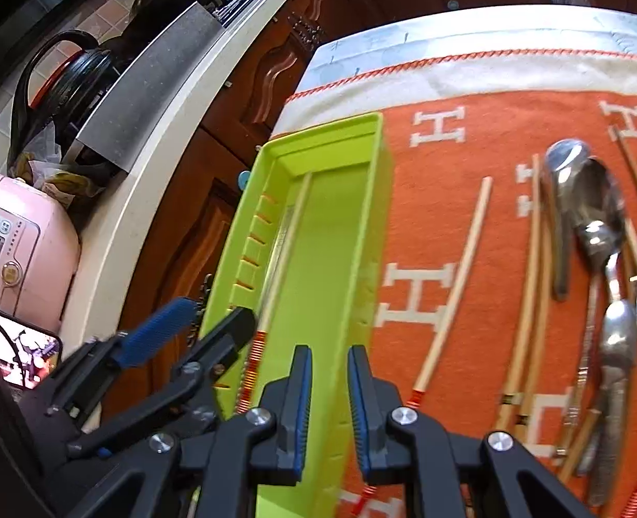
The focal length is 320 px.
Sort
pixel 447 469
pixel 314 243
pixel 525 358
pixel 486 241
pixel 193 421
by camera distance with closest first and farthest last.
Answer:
pixel 447 469 < pixel 193 421 < pixel 525 358 < pixel 486 241 < pixel 314 243

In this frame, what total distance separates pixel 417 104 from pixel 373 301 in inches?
7.59

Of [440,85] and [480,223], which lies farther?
[440,85]

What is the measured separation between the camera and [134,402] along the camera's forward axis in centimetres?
30.0

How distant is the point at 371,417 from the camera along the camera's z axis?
7.7 cm

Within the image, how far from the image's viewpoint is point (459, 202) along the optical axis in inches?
8.04

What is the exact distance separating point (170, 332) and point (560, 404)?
22.6cm

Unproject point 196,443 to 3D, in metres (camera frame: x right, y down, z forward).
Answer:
(-0.033, 0.049, 0.070)

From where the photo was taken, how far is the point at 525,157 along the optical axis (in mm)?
188

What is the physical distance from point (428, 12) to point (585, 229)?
1.033 m

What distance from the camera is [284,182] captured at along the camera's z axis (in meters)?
0.294

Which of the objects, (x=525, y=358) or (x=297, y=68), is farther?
(x=297, y=68)

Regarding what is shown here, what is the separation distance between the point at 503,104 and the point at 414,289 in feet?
0.593

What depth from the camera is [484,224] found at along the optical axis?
0.188 meters

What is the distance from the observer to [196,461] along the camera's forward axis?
0.063 meters

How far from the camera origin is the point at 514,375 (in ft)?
0.460

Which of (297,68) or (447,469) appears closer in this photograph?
(447,469)

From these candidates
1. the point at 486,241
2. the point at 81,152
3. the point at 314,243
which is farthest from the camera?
the point at 81,152

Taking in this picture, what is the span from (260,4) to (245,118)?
256 millimetres

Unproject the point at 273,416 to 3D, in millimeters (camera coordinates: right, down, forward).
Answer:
(-12, 42, 77)

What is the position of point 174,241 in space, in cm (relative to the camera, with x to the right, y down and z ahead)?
(-18.1, -2.4, 37.0)

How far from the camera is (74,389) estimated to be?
10.6 cm

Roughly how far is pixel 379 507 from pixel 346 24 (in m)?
1.075
